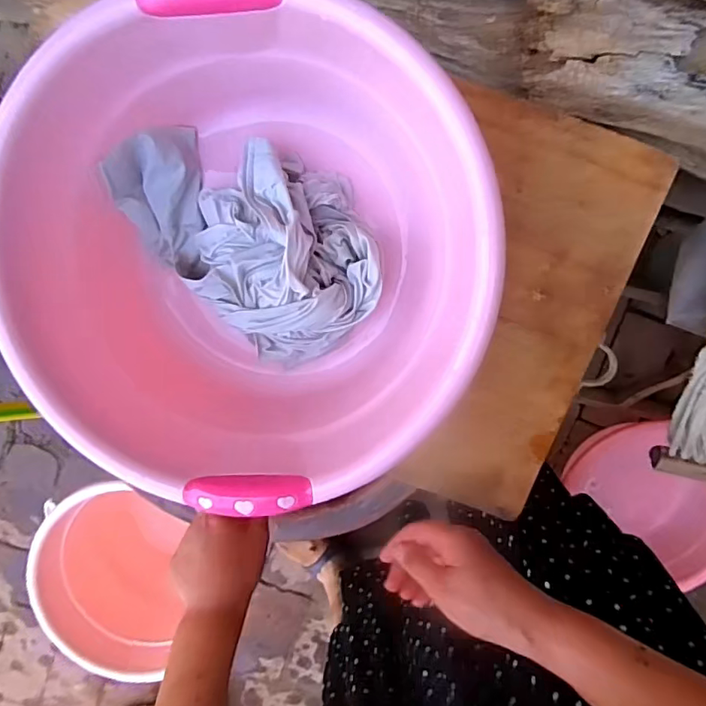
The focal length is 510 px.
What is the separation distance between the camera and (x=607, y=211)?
481mm

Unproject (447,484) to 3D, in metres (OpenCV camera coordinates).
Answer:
(0.107, 0.143, 0.583)

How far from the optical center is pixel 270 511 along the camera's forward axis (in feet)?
1.32

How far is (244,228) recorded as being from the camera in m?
0.46

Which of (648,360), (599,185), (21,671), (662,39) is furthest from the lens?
(21,671)

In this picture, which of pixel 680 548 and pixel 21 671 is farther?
pixel 21 671

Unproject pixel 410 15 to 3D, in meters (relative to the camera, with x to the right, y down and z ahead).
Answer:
(0.058, -0.341, 0.476)

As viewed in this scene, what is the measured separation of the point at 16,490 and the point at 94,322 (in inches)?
36.09

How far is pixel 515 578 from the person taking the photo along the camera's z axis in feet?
1.28

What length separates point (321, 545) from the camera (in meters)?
1.06

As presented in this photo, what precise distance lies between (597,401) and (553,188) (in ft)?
2.30

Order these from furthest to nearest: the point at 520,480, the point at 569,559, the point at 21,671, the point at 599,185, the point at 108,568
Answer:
the point at 21,671
the point at 108,568
the point at 569,559
the point at 520,480
the point at 599,185

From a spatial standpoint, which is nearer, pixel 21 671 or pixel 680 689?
pixel 680 689

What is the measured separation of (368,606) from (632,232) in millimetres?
619

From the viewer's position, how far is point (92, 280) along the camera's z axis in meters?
0.47

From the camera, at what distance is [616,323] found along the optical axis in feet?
3.35

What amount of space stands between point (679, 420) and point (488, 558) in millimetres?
503

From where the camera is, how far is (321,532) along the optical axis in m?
0.63

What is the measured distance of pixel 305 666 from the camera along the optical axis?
1265 mm

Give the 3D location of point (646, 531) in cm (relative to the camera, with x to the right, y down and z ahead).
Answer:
(63.4, 37.7, 111.8)

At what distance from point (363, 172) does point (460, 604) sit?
0.39 metres

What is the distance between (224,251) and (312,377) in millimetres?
167

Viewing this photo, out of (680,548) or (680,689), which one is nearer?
(680,689)
